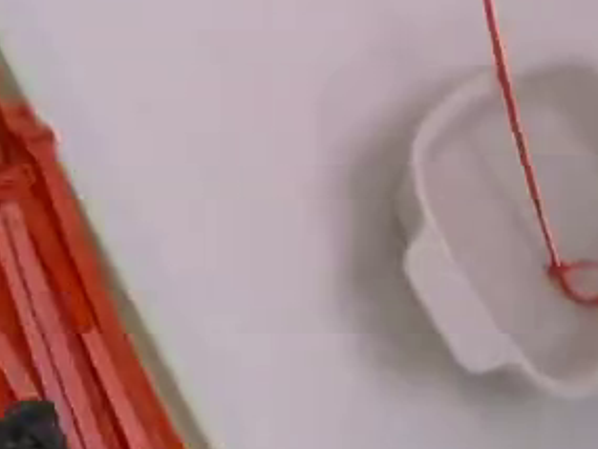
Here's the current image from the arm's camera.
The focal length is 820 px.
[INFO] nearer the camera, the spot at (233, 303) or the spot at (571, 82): spot at (233, 303)
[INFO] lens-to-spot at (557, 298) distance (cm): 40.4
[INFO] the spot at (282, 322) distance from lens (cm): 32.4
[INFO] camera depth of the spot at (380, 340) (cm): 34.4
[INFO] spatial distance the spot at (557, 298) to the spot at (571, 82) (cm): 12.2
